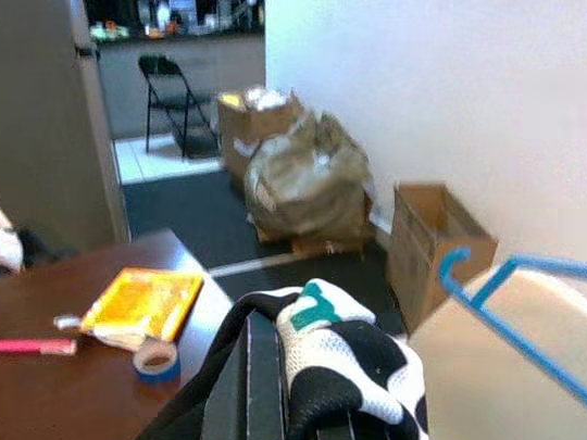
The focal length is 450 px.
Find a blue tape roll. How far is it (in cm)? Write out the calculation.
Position in the image: (151, 374)
Edge pixels: (134, 364), (177, 357)
Apparent size = sqrt((177 - 134)^2 + (364 - 357)^2) = 44 px
Physical size: about 4.6 cm
Distance from the camera = focal length * physical size / apparent size = 450 * 4.6 / 44 = 47.0 cm
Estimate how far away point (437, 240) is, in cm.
124.6
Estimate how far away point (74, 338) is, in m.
0.54
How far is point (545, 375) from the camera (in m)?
0.45
